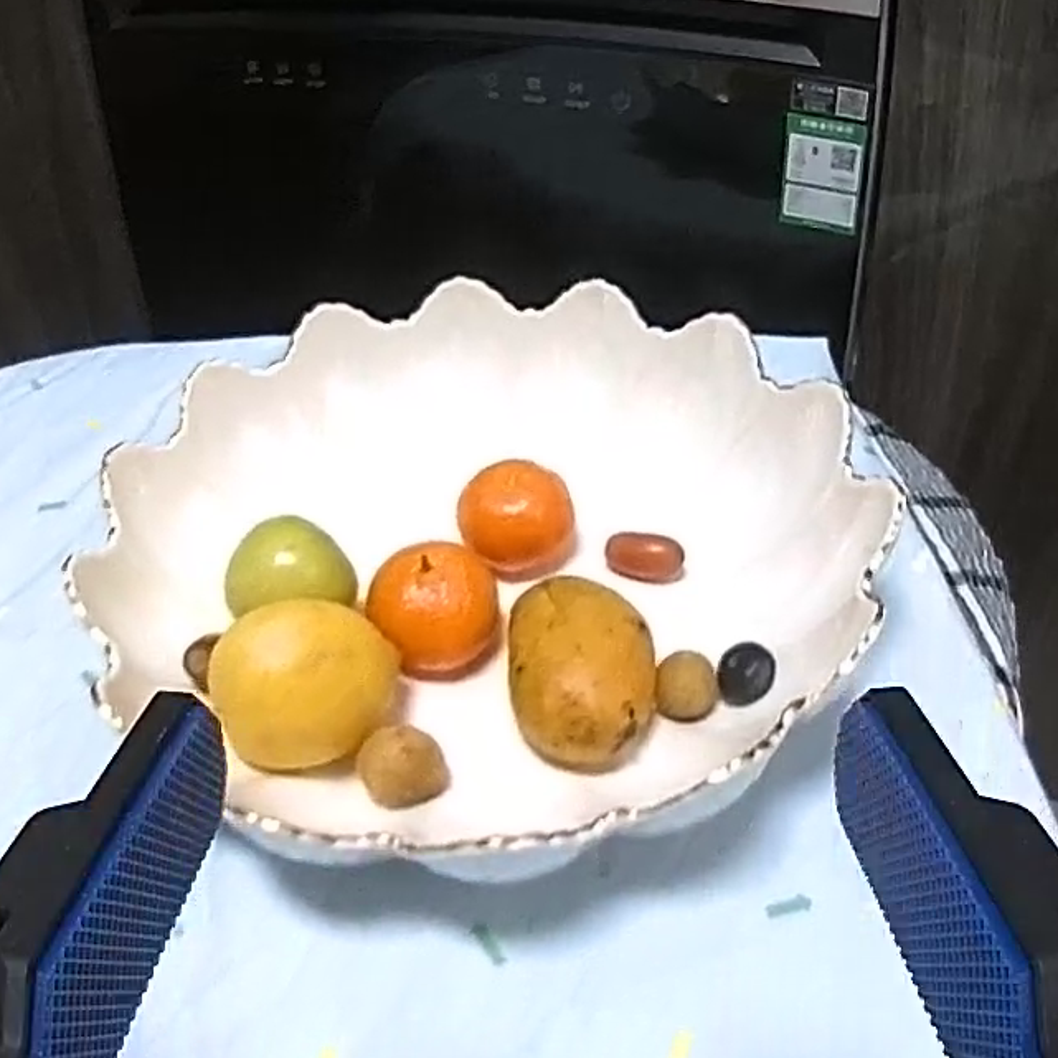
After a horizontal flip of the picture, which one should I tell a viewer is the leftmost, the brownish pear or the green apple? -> the brownish pear
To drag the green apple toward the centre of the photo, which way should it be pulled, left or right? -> right
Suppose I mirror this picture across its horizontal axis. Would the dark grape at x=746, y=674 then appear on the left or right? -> right
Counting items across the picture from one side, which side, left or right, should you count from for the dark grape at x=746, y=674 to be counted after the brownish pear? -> left
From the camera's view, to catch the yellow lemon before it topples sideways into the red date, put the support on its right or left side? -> right
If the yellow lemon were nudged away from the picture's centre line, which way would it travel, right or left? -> left
